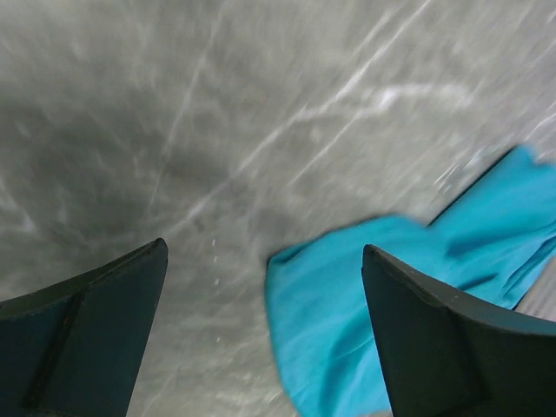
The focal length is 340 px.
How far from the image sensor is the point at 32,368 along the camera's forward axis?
0.228ft

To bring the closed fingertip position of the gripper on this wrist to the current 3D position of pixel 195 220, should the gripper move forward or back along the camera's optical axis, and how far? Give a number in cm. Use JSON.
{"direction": "forward", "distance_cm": 2.0}

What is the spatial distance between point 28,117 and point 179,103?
54 millimetres

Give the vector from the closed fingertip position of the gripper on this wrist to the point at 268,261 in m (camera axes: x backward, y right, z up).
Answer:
(-0.058, 0.001, -0.013)

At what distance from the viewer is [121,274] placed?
10.7 centimetres

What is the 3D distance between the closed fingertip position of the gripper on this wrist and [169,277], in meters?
0.057

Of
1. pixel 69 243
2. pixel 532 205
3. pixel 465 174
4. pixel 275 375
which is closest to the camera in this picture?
pixel 69 243

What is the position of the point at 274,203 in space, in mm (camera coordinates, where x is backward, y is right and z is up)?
(-192, -1, 4)

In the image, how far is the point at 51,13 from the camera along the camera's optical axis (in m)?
0.110

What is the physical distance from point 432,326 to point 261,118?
0.120 meters

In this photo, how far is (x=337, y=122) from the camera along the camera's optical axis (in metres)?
0.193

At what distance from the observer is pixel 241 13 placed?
0.141 meters

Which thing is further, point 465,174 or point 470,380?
point 465,174

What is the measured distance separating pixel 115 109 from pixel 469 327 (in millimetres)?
135

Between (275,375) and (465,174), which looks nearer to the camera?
(275,375)

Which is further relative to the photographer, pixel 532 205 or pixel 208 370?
pixel 532 205

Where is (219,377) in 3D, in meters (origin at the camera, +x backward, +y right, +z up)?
(-0.226, -0.038, -0.112)

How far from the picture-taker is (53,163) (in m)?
0.127

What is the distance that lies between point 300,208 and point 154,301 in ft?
0.329

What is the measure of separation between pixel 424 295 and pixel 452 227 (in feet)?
0.796

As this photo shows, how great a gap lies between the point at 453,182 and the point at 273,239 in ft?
0.589

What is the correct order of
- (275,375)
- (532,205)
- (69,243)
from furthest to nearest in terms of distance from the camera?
(532,205) → (275,375) → (69,243)

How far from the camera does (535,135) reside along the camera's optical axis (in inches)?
13.19

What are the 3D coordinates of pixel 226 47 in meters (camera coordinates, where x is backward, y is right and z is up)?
(-0.143, -0.021, 0.069)

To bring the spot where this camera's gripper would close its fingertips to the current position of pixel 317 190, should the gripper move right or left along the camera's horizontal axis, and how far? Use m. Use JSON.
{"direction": "right", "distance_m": 0.031}

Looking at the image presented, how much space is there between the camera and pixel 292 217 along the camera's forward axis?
0.203 metres

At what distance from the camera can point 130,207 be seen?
14.9cm
